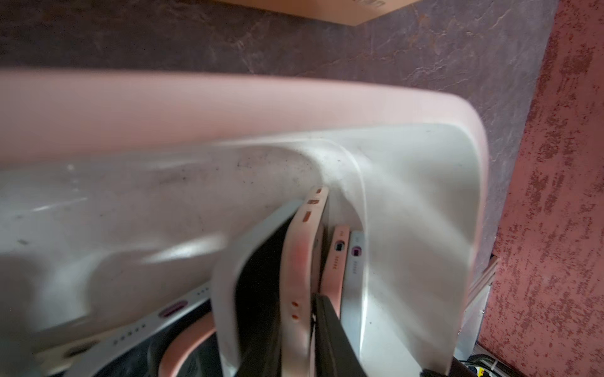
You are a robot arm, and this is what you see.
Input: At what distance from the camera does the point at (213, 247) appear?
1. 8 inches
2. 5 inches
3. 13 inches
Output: 2
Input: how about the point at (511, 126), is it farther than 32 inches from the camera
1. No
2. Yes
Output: 1
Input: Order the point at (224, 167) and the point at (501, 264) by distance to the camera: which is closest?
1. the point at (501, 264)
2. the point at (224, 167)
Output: 2
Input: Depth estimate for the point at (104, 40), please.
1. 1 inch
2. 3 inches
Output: 2
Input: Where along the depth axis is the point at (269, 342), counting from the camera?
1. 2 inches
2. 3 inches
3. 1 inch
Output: 2
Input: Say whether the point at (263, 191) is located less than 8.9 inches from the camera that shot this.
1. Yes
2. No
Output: 1
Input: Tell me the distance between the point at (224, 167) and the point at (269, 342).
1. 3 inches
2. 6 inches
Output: 1
